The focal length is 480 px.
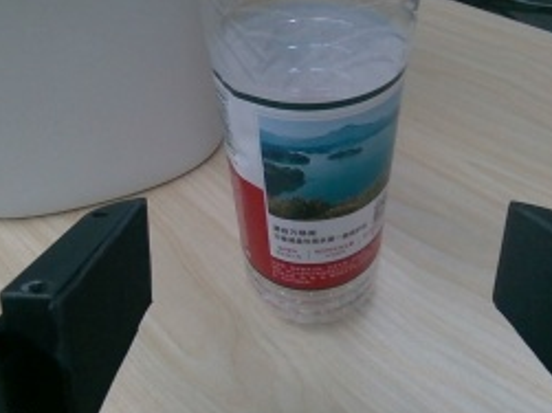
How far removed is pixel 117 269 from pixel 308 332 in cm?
15.5

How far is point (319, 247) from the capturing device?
0.575ft

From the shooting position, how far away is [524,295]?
90 mm

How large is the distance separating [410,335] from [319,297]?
0.052 meters

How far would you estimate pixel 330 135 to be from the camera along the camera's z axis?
138mm

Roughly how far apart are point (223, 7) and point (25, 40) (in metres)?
0.120

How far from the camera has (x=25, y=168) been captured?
246mm

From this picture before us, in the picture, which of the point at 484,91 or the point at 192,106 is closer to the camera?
the point at 192,106

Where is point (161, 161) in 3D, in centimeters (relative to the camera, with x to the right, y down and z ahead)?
(-6.6, -2.6, 27.4)

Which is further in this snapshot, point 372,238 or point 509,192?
point 509,192

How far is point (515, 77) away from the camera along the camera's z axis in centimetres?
33.9

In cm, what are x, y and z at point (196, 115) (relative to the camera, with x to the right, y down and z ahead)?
(-4.4, -5.1, 26.8)

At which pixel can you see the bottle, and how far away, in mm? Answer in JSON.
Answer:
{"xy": [311, 148], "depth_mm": 141}

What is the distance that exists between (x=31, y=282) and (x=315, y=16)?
0.089 m

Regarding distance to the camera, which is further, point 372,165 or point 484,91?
point 484,91

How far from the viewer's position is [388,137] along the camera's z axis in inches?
5.98

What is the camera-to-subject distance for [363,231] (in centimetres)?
17.9

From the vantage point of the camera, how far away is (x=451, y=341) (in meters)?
0.217
